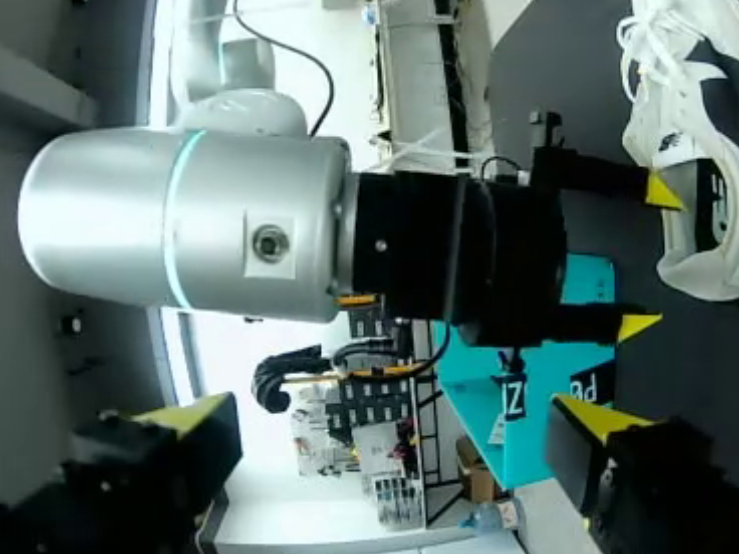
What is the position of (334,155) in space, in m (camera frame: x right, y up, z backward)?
(-0.016, 0.055, -0.185)

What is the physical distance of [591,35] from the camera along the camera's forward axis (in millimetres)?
408

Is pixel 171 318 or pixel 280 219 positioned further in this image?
pixel 171 318

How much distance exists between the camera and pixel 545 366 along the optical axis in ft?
1.506

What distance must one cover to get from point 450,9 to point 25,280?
3.957 m

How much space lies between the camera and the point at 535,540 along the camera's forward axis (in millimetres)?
2446

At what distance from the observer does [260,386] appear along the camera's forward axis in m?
2.642

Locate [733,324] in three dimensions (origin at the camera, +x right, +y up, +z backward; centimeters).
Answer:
(31.5, -4.7, -26.4)

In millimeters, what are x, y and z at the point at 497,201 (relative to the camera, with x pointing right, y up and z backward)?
(53, 31, -168)

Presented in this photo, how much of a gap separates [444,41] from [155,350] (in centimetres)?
349.2

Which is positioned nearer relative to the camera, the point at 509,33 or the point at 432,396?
the point at 509,33

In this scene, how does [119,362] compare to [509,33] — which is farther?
[119,362]

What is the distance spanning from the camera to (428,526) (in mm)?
2985

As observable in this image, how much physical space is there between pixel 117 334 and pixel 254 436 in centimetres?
149.8

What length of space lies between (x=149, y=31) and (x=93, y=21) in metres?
0.673

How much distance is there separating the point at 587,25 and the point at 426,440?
11.638 ft

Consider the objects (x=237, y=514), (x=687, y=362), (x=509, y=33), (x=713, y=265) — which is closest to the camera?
(x=713, y=265)

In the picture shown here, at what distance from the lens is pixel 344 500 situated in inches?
139.33

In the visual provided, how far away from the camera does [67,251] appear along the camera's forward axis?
0.180 meters

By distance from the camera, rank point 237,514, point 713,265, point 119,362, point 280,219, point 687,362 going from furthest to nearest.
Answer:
point 237,514 → point 119,362 → point 687,362 → point 713,265 → point 280,219

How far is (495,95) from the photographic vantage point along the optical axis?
2.504ft

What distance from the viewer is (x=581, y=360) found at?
0.462 m

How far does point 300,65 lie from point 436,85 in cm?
114.4
